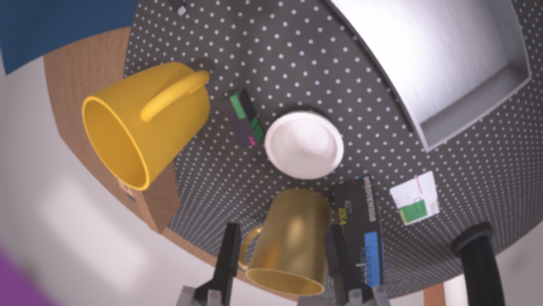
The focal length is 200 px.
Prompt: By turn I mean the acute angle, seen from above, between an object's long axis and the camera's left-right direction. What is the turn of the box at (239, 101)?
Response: Approx. 69°

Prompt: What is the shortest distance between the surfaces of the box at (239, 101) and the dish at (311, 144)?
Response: Approx. 6 millimetres

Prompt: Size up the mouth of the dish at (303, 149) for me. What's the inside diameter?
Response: Approx. 59 millimetres

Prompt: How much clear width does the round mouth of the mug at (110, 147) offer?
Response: Approx. 86 millimetres

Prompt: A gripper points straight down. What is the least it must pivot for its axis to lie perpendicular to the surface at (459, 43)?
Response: Approx. 0°

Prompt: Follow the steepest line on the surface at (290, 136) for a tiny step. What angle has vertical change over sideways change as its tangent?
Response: Approx. 0°

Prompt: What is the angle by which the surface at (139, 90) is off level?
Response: Approx. 89°

